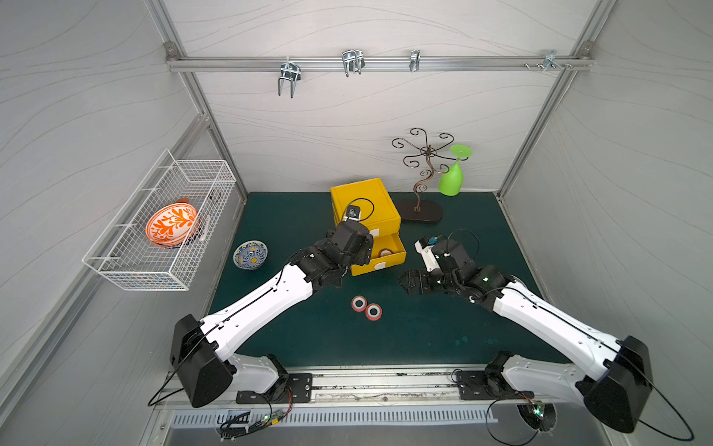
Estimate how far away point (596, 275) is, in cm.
77.5
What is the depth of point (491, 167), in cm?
117.0
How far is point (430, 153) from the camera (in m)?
0.93
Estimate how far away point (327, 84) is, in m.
0.89
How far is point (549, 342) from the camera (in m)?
0.48
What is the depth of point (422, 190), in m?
1.07
